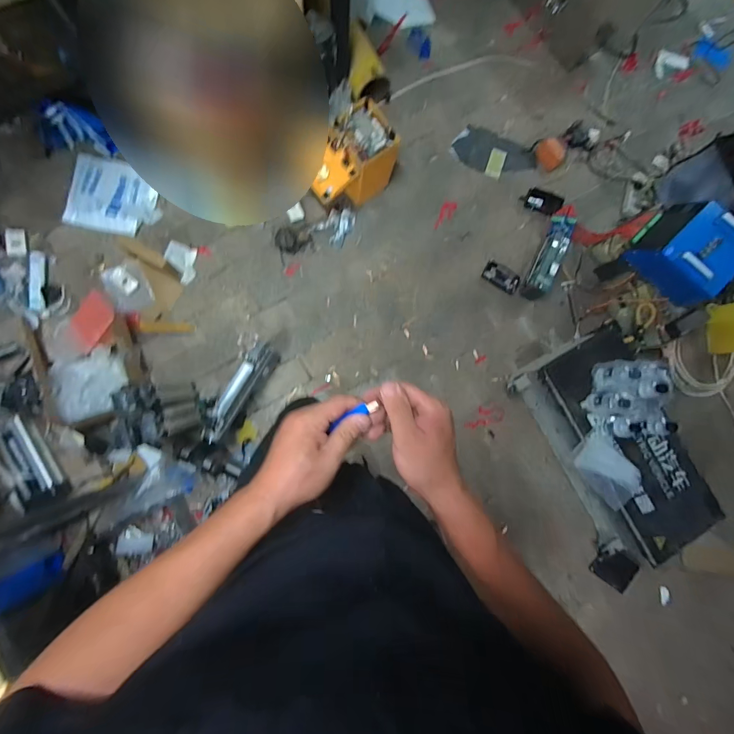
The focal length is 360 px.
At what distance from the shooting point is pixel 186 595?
12.53 inches

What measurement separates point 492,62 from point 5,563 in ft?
8.640

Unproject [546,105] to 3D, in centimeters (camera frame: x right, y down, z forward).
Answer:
(80.5, -117.0, 163.4)

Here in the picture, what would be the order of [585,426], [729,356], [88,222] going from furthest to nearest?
[729,356] → [88,222] → [585,426]

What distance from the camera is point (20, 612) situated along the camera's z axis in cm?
116.2

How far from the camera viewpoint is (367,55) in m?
1.421

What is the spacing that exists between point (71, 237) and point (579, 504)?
220.7 cm

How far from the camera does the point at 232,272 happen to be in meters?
1.439

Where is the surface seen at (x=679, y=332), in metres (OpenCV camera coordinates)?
(1.201, -0.134, 1.398)

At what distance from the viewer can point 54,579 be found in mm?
1226

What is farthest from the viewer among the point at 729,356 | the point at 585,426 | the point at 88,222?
the point at 729,356

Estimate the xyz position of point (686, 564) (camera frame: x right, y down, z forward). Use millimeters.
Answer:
(1222, 754, 1393)

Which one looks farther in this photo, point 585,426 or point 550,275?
point 550,275

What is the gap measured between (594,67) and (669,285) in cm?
113.9

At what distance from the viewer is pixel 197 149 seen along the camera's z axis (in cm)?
136.0

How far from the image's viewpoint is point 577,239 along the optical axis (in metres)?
1.637

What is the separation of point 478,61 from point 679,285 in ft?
4.203

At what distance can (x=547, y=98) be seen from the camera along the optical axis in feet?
5.352

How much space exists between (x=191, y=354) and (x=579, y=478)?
5.125 ft

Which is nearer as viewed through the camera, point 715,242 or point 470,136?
point 715,242

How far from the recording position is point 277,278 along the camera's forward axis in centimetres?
144.5

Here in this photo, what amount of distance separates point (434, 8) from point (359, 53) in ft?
1.876

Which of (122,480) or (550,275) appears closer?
(122,480)
